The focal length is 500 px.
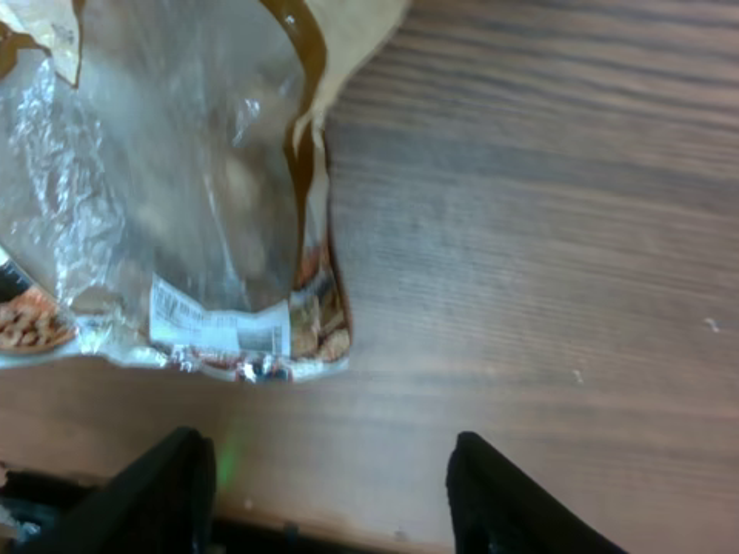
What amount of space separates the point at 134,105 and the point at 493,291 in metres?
0.127

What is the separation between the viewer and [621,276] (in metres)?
0.168

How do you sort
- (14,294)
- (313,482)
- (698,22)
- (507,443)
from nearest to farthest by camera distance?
(698,22)
(14,294)
(507,443)
(313,482)

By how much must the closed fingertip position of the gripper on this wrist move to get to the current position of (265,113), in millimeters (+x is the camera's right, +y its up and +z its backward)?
(-17, 74, -27)

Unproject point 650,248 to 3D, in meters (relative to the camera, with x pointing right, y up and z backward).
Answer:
(0.085, 0.009, -0.160)

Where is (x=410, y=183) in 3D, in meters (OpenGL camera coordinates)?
(0.012, 0.029, -0.155)

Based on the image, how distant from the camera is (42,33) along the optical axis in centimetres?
11.4

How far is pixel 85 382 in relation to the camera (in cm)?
25.2

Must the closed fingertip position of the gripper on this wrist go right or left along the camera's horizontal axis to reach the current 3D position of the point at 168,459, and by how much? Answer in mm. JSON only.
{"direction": "left", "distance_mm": 22}

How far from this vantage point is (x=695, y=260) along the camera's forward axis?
16.1 cm

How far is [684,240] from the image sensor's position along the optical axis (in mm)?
157

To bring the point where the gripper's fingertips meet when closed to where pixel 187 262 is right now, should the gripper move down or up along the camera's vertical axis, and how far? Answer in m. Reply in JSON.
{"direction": "up", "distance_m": 0.038}

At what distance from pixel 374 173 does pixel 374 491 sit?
201 mm

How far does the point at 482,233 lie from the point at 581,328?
0.055 m

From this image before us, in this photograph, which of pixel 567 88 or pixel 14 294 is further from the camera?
pixel 14 294

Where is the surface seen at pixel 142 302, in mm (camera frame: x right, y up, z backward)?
(-76, -8, -160)

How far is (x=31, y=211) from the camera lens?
14.5 cm

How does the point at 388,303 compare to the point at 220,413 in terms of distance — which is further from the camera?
the point at 220,413

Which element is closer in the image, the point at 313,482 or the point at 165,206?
the point at 165,206

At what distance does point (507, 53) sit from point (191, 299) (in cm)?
10.9

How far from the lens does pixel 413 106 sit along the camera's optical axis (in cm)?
13.9

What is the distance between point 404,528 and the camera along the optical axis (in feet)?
1.012

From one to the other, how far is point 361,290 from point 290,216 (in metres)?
0.055

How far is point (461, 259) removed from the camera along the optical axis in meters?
0.171

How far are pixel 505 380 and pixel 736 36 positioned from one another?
134 millimetres

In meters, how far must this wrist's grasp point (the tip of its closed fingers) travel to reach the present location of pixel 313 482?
0.211

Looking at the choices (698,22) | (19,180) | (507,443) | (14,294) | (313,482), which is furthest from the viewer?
(313,482)
